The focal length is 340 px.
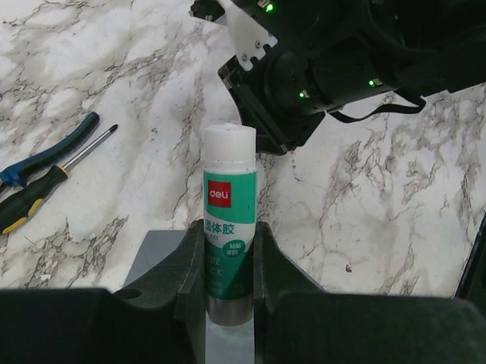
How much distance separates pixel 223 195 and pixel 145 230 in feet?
0.866

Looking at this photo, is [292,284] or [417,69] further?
[417,69]

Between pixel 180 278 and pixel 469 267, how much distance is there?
478 millimetres

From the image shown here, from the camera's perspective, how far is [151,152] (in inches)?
15.06

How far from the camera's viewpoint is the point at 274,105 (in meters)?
0.294

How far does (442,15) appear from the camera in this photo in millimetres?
168

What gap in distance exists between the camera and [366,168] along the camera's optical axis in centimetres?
44.4

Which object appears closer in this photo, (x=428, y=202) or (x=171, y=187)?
(x=171, y=187)

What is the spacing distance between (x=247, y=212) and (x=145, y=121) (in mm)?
306

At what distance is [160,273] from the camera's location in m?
0.090

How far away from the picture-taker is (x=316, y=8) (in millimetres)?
192

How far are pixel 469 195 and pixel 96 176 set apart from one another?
19.29 inches

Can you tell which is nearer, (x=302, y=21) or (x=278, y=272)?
(x=278, y=272)

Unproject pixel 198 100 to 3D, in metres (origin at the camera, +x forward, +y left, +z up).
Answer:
(0.415, 0.054, 0.099)

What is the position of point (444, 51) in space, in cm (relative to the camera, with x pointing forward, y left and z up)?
(17.2, -10.4, 6.7)

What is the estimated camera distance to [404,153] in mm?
467

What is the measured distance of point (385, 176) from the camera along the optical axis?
1.470ft
